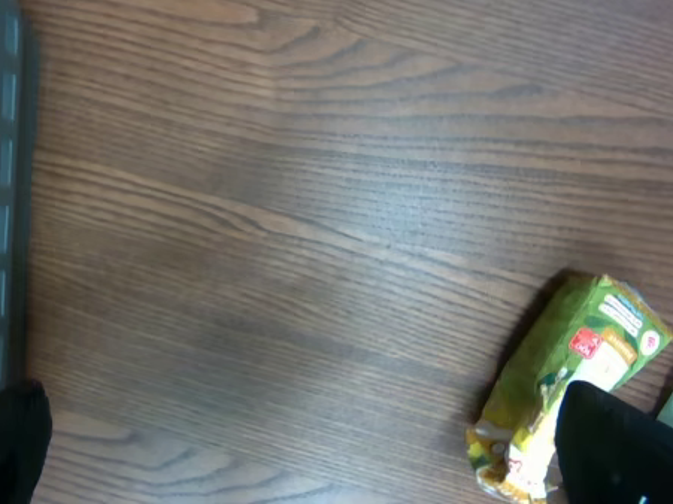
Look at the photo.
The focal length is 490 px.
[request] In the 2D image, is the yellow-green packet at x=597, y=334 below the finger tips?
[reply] No.
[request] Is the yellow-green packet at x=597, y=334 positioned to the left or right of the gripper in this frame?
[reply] Right.
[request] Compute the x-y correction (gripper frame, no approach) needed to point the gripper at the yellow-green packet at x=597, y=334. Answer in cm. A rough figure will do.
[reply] Right: 17 centimeters, down: 9 centimeters.
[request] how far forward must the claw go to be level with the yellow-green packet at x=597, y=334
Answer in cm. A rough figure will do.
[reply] 14 centimeters.
